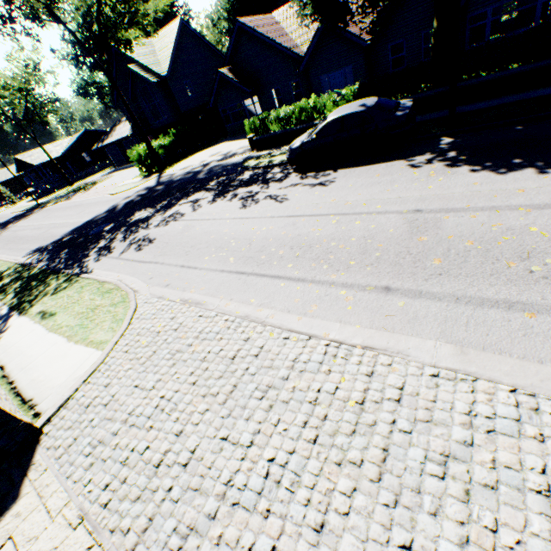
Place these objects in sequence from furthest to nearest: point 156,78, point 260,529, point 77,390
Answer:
point 156,78 → point 77,390 → point 260,529

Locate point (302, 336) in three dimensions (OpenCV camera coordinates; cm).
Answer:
(44, 98, 444)

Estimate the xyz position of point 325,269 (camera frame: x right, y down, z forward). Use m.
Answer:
(1.01, -0.11, 5.63)

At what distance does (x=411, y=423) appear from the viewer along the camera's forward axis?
2.95 meters

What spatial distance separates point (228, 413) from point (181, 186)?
51.5 ft

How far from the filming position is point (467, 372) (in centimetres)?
321

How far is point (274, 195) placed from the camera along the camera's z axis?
33.2 ft

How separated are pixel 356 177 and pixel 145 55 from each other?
33.7 metres

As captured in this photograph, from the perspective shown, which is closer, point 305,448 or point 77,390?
point 305,448

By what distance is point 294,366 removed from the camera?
13.2 ft

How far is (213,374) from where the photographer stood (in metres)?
4.36

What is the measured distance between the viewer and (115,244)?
11734 millimetres

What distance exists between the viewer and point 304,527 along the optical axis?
2.59 m

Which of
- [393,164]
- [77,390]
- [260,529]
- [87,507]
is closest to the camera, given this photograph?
[260,529]

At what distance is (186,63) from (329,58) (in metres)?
19.3

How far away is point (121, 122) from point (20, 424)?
49.5 metres

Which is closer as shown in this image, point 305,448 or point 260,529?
point 260,529

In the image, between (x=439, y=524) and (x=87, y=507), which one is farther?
(x=87, y=507)

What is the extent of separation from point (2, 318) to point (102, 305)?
4685mm

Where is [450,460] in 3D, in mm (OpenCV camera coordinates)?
(1657, 1746, 2605)

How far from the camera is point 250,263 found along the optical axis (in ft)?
22.3

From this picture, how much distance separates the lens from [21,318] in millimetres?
8547

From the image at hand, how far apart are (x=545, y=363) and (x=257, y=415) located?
3.35 m
